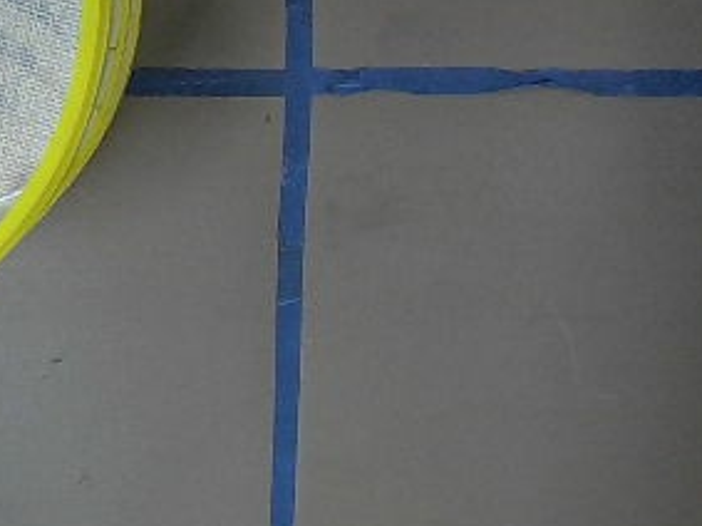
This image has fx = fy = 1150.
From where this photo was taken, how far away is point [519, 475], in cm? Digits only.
47.9
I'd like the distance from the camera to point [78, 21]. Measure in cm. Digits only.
33.8
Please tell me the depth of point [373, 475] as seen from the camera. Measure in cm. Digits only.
47.2
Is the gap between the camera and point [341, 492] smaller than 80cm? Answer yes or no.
Yes.
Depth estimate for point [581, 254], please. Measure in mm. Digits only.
464
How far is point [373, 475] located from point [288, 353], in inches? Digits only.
2.5
